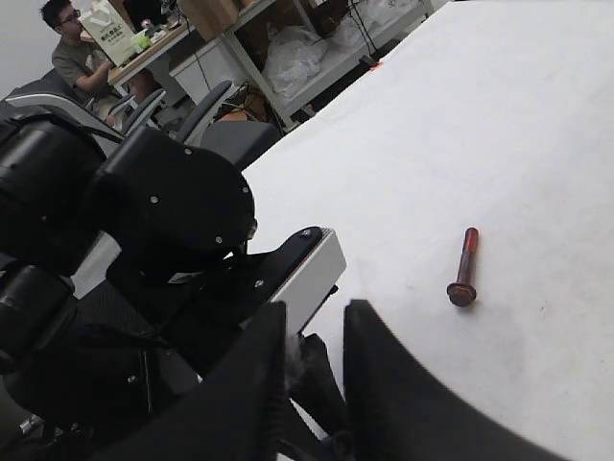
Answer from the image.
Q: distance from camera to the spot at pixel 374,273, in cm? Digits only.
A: 41.4
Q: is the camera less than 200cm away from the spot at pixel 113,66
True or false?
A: false
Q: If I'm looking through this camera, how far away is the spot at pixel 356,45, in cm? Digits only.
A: 242.9
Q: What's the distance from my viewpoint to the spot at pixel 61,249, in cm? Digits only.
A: 25.4
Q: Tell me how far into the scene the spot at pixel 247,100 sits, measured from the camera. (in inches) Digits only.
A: 96.7
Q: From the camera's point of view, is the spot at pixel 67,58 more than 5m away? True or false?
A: false
